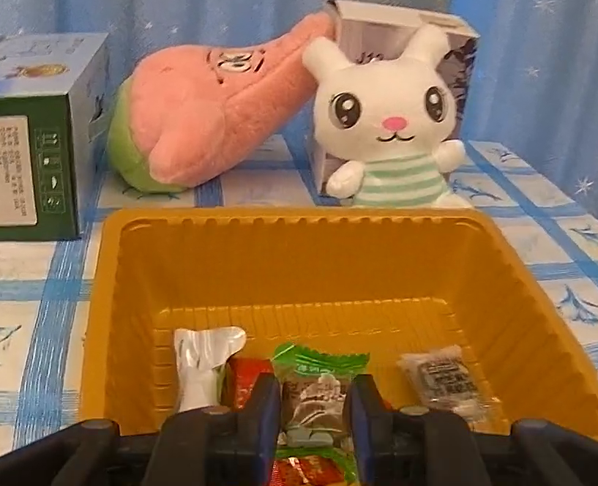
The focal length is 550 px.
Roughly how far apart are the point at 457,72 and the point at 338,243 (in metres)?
0.235

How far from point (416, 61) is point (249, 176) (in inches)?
8.53

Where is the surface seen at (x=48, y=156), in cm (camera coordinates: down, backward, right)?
(-6.8, -39.3, -19.6)

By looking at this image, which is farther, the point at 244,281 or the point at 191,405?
the point at 244,281

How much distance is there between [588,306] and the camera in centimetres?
43.3

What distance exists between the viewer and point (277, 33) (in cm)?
72.9

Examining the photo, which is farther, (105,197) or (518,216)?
(518,216)

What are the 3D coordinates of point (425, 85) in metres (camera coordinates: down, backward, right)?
(-0.131, -0.430, 0.104)

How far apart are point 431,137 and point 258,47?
0.198m

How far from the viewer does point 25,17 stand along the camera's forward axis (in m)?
0.660

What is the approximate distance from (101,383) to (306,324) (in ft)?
0.561

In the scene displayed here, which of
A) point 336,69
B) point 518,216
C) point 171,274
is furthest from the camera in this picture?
point 518,216

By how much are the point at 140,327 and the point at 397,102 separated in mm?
263

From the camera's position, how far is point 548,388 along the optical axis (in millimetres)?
296

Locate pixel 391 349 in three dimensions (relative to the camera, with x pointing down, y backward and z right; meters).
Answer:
(0.072, -0.364, 0.063)

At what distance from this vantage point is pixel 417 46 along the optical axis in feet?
1.476

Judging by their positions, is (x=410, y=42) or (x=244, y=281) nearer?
(x=244, y=281)

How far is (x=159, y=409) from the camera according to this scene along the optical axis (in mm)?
301

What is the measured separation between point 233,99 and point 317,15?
0.368 feet

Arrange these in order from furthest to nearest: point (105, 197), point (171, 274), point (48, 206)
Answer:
point (105, 197), point (48, 206), point (171, 274)

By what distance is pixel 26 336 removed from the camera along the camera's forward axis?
0.336m

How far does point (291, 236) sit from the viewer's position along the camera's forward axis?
1.204ft

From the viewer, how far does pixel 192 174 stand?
44.6 cm
